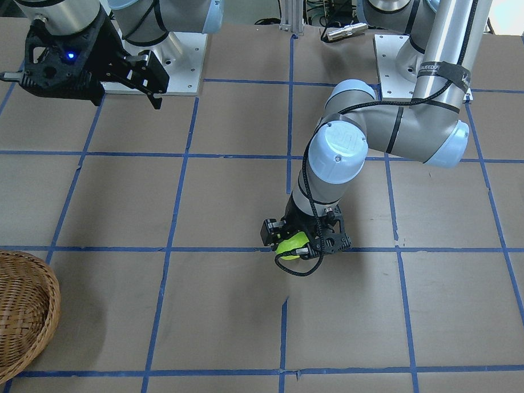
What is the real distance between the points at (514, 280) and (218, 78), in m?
0.88
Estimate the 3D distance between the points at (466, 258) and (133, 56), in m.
0.73
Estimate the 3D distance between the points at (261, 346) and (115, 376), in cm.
26.4
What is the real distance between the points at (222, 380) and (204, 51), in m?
0.86
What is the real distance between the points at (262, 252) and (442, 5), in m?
0.56
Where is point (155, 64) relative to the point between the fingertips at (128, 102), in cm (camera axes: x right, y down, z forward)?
7.2, -3.4, -7.5
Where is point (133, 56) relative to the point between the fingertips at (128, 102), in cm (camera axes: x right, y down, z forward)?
4.9, -4.0, -9.0
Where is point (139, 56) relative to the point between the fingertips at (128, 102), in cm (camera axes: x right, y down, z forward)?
5.8, -4.0, -9.1
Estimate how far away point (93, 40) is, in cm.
45.8
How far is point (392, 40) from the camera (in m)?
1.18
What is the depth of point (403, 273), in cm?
83.7
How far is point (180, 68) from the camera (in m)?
1.08
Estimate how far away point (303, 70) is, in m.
1.12
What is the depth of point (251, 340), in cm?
75.9
